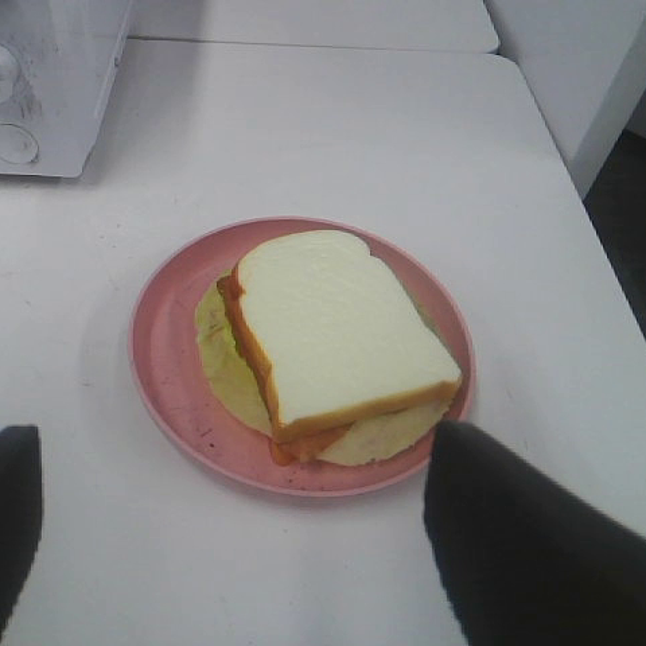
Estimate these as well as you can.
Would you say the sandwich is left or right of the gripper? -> Right
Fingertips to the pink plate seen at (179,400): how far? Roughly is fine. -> 28 centimeters
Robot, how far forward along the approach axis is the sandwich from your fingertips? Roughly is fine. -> 23 centimeters
